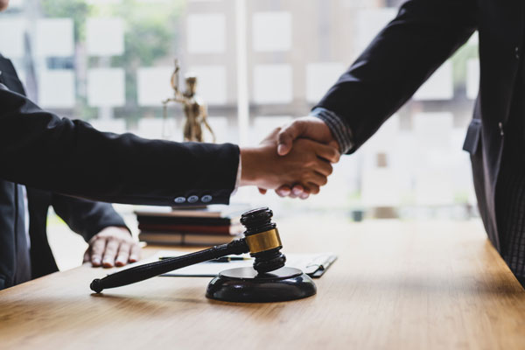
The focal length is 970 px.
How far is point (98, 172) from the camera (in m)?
1.268
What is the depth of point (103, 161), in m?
1.270
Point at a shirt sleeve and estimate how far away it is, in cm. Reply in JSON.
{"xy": [336, 128], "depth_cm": 161.6}
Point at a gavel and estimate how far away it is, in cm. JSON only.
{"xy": [251, 244], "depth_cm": 112.8}
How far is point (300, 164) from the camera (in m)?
1.569
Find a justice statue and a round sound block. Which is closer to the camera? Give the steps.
Justice statue: at (189, 107), depth ≈ 171.2 cm
Round sound block: at (260, 285), depth ≈ 110.2 cm
Comparison: 110.2 < 171.2
Answer: round sound block
